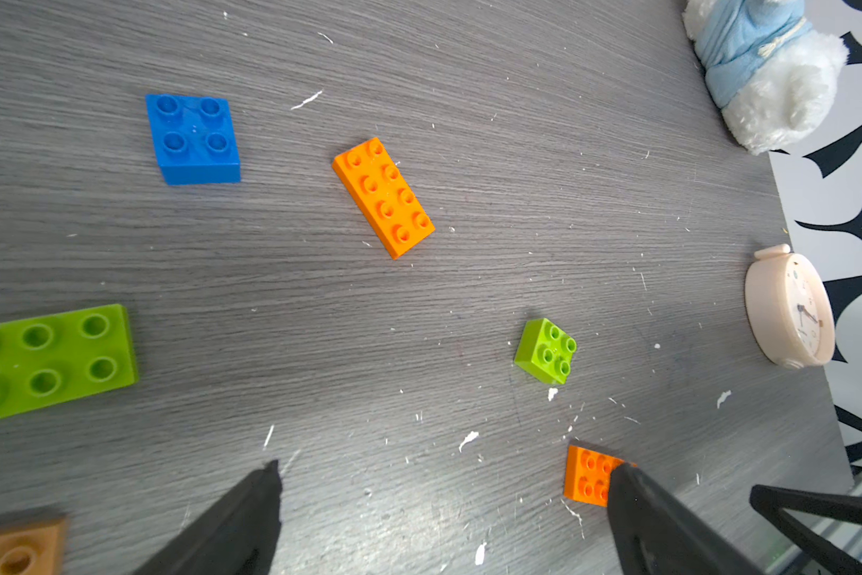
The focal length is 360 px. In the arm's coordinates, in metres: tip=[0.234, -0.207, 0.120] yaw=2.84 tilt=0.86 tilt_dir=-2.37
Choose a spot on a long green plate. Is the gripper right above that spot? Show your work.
Long green plate: pixel (25, 363)
Spot straight below the gripper: (341, 443)
Offset right in the image ≈ -0.119 m
Offset up in the image ≈ 0.033 m
Image right, in the arm's axes = (cos(yaw), sin(yaw)) = (cos(2.84), sin(2.84)) = (-0.955, 0.297)
Image up, in the arm's axes = (-sin(yaw), cos(yaw)) = (-0.297, -0.955)
Move = offset right * image right + offset up * image up = -0.119 * (-0.955, 0.297) + 0.033 * (-0.297, -0.955) = (0.104, -0.067) m
Goal = tip + move = (0.234, -0.207) + (0.104, -0.067) = (0.338, -0.274) m
Distance to move = sqrt(0.104^2 + (-0.067)^2) = 0.124 m
Lined up (within 0.02 m)? 0.124 >= 0.02, so no
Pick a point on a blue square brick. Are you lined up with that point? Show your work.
Blue square brick: pixel (193, 138)
Spot straight below the gripper: (341, 443)
Offset right in the image ≈ -0.081 m
Offset up in the image ≈ 0.128 m
Image right, in the arm's axes = (cos(yaw), sin(yaw)) = (cos(2.84), sin(2.84)) = (-0.955, 0.297)
Image up, in the arm's axes = (-sin(yaw), cos(yaw)) = (-0.297, -0.955)
Move = offset right * image right + offset up * image up = -0.081 * (-0.955, 0.297) + 0.128 * (-0.297, -0.955) = (0.039, -0.146) m
Goal = tip + move = (0.234, -0.207) + (0.039, -0.146) = (0.273, -0.353) m
Distance to move = sqrt(0.039^2 + (-0.146)^2) = 0.151 m
Lined up (within 0.02 m)? 0.151 >= 0.02, so no
